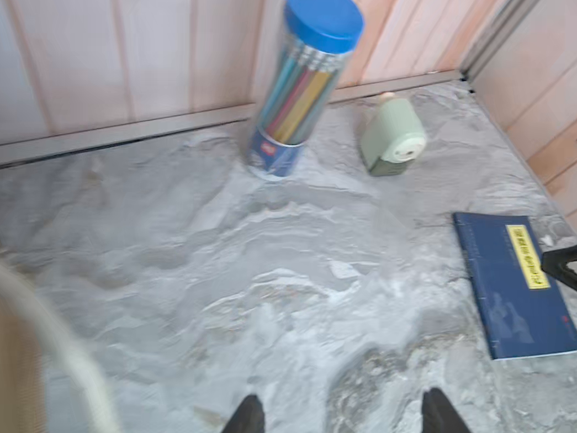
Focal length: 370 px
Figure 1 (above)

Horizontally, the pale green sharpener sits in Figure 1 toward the right.
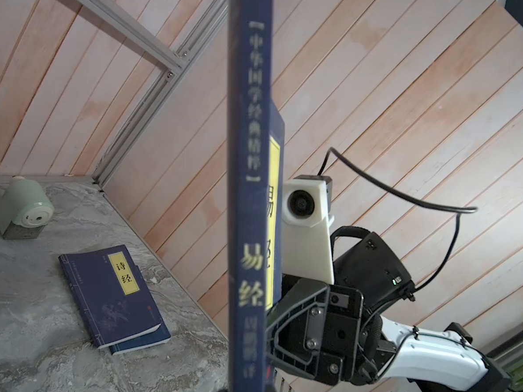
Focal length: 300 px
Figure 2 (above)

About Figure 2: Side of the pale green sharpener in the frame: left.
